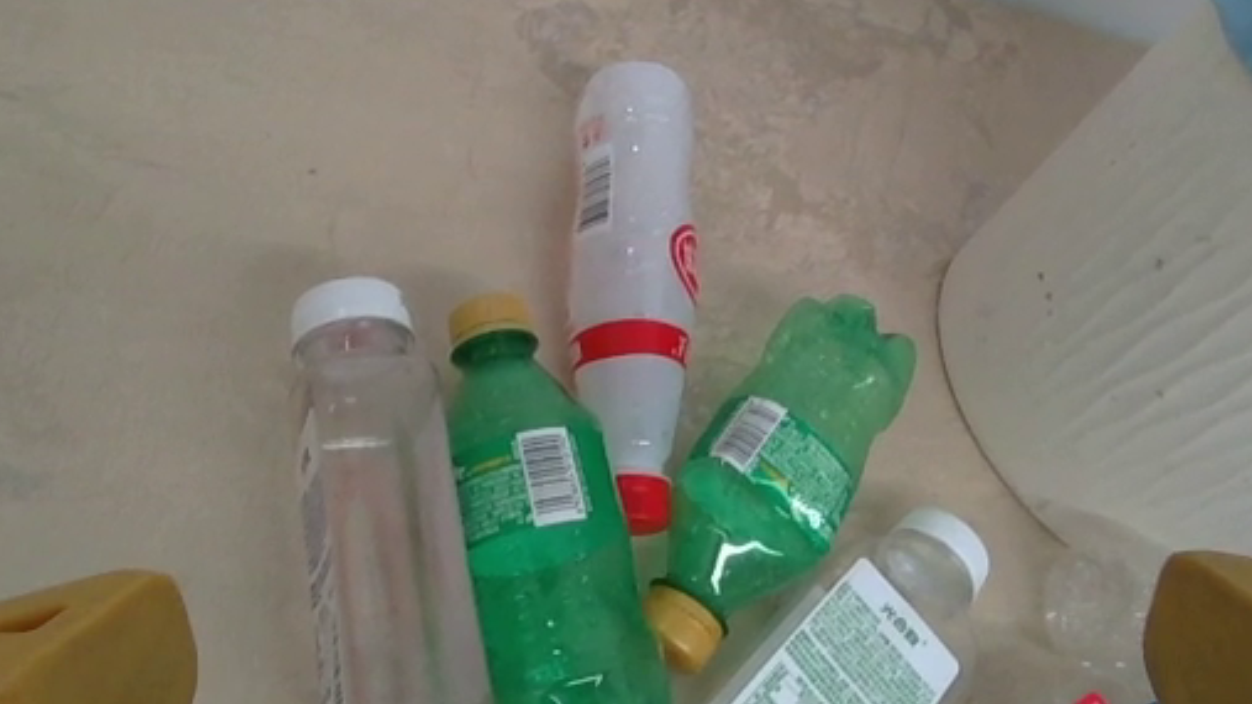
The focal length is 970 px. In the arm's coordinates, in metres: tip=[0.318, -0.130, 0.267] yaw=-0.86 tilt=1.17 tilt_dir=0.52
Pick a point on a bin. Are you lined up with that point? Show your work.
Bin: pixel (1156, 334)
Spot straight below the gripper: below the picture
Gap right in the picture ≈ 0.266 m
Gap up in the picture ≈ 0.179 m
Picture right, in the arm's axes = (cos(yaw), sin(yaw)) = (cos(-0.86), sin(-0.86)) = (0.652, -0.758)
Picture up, in the arm's axes = (-sin(yaw), cos(yaw)) = (0.758, 0.652)
Move = gap right × picture right + gap up × picture up = 0.266 × (0.652, -0.758) + 0.179 × (0.758, 0.652) = (0.309, -0.085) m
Target = tip + move = (0.318, -0.130) + (0.309, -0.085) = (0.627, -0.215) m
Length of the move = √(0.309² + (-0.085)²) = 0.320 m
Lined up (within 0.02 m)? 0.320 ≥ 0.02, so no
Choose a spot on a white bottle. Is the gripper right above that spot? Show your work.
White bottle: pixel (628, 260)
Spot straight below the gripper: below the picture
Gap right in the picture ≈ 0.072 m
Gap up in the picture ≈ 0.207 m
Picture right, in the arm's axes = (cos(yaw), sin(yaw)) = (cos(-0.86), sin(-0.86)) = (0.652, -0.758)
Picture up, in the arm's axes = (-sin(yaw), cos(yaw)) = (0.758, 0.652)
Move = gap right × picture right + gap up × picture up = 0.072 × (0.652, -0.758) + 0.207 × (0.758, 0.652) = (0.204, 0.080) m
Target = tip + move = (0.318, -0.130) + (0.204, 0.080) = (0.522, -0.050) m
Length of the move = √(0.204² + 0.080²) = 0.219 m
Lined up (within 0.02 m)? 0.219 ≥ 0.02, so no
